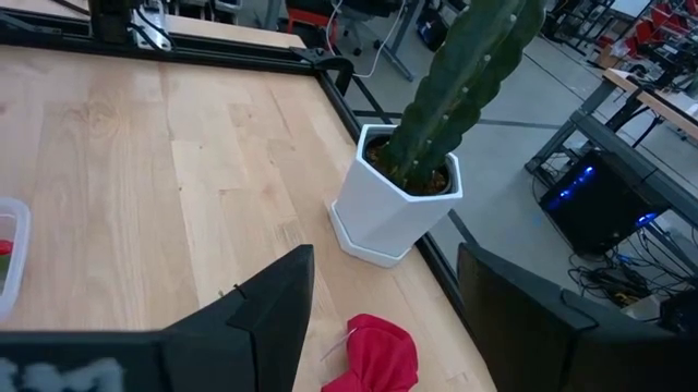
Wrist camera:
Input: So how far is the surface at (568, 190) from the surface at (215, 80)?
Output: Estimated: 7.6 feet.
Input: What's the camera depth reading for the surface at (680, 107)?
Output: Around 6.1 feet.
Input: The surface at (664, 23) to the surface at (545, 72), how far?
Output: 4.1 feet
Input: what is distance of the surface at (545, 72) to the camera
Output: About 15.4 feet from the camera.
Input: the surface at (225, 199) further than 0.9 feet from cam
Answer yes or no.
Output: yes
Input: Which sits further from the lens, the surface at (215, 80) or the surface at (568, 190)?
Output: I think the surface at (568, 190).
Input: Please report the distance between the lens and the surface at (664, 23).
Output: The surface at (664, 23) sits about 11.9 feet away.
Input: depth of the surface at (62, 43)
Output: Around 1.7 feet.
